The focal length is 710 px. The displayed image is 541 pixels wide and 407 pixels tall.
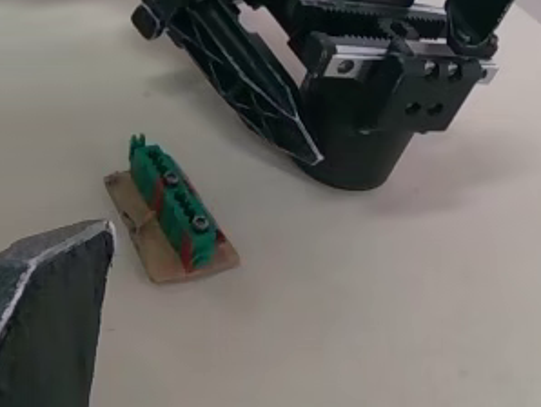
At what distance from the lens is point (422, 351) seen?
0.228 metres

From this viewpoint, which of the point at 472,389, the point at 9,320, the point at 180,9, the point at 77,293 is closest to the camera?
the point at 9,320

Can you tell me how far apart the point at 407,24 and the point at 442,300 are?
0.315 ft

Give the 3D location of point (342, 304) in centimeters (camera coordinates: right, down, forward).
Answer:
(2.4, 3.3, 23.4)

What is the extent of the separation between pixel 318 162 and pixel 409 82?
0.165 feet

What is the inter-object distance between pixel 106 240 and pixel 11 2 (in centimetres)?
23.3

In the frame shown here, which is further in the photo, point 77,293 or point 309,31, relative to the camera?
point 309,31

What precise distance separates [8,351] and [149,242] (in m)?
0.165

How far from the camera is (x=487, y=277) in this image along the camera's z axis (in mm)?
259

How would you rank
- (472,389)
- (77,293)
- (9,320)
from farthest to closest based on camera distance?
(472,389), (77,293), (9,320)

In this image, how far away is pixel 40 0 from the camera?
311 millimetres

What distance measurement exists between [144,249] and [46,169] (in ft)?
0.152

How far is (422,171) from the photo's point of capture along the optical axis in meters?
0.293

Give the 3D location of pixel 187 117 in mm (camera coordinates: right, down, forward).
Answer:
(-32, -34, 280)

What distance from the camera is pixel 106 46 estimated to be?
0.299 meters

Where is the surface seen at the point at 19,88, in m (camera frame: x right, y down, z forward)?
(-0.093, -0.043, 0.269)

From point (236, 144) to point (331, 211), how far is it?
0.046 m

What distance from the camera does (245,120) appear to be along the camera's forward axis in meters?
0.278

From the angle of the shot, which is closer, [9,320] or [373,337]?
[9,320]

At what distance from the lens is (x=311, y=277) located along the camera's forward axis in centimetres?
23.9

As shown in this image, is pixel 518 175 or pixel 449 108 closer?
pixel 449 108

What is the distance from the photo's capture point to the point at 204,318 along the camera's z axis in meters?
0.217

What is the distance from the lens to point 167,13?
27.0 centimetres
